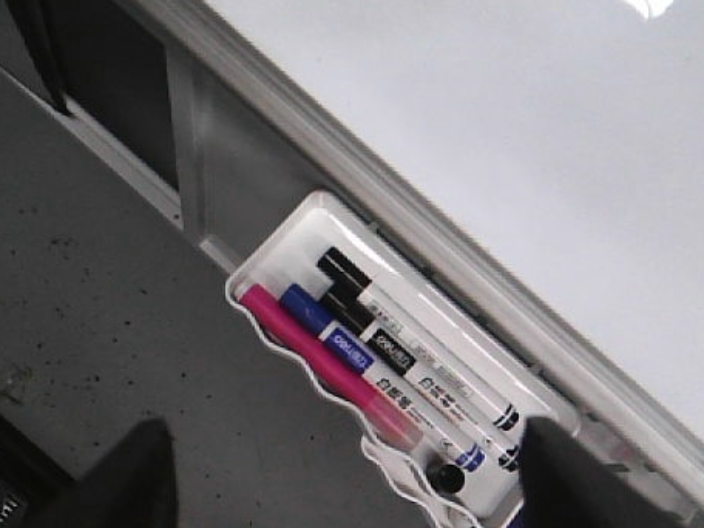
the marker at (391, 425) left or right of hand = Right
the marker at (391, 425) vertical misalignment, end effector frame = 15.6 cm down
